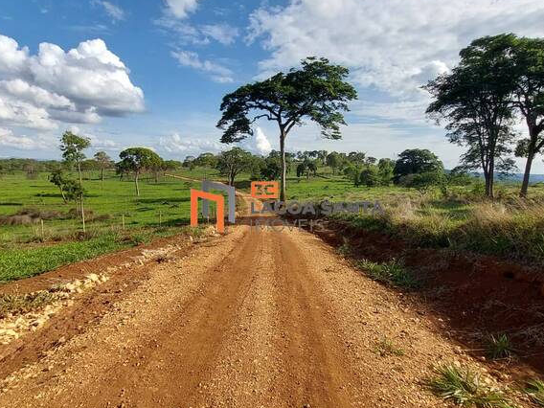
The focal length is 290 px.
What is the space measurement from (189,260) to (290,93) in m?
16.1

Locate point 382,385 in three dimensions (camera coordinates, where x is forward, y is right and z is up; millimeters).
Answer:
(3197, 1264, -2065)

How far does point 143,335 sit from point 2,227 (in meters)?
27.0

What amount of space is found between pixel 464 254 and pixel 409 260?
4.79 ft

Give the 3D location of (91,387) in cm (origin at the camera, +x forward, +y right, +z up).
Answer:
(323, -199, -203)

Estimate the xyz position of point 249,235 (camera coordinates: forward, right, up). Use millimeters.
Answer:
(13103, -1003, -1427)

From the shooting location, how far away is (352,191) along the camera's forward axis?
42.1 m

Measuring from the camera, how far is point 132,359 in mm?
3760

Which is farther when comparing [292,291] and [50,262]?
[50,262]

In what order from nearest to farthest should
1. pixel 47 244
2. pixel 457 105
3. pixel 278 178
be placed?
pixel 47 244 < pixel 457 105 < pixel 278 178

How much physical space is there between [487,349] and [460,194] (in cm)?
2108

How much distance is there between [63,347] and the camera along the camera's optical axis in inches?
160

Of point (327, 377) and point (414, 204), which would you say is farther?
point (414, 204)

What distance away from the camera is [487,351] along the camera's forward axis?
3.91 meters

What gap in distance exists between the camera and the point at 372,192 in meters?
36.8

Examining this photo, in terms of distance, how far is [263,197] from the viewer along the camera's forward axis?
3716 cm

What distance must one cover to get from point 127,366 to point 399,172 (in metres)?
69.9

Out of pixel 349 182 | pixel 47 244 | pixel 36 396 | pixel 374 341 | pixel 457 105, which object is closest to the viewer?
pixel 36 396

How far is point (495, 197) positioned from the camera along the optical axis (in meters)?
17.8

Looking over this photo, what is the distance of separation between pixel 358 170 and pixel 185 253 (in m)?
61.5

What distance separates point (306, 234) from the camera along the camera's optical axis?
1366cm

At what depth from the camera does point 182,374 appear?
3420mm

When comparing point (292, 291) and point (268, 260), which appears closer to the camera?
point (292, 291)
